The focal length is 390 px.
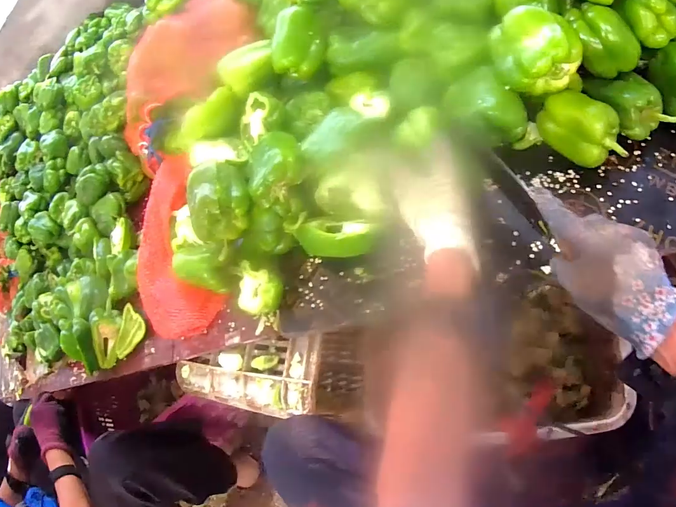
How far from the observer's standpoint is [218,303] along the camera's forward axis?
1.894ft

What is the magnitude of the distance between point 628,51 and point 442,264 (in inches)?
14.21

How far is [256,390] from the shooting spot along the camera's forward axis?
52.5 cm

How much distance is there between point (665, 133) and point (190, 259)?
0.690 meters

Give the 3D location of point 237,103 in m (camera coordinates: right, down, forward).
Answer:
(-0.170, -0.236, 0.584)

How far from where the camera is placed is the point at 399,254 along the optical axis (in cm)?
45.1

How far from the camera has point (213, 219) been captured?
469 mm

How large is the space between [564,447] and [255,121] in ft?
2.378

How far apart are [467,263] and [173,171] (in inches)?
20.89

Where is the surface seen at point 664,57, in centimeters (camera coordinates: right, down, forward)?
(41.4, -27.2, 33.3)

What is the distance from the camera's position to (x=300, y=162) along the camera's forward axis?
47.1 centimetres

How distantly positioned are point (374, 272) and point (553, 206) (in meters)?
0.229

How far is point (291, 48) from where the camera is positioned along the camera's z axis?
1.726 feet

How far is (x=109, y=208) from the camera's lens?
2.580ft

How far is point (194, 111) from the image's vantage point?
1.915 ft

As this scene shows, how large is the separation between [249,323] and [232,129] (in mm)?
302

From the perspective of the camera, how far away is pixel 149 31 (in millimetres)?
637

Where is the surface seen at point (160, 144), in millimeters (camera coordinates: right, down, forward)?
(-375, -218, 724)
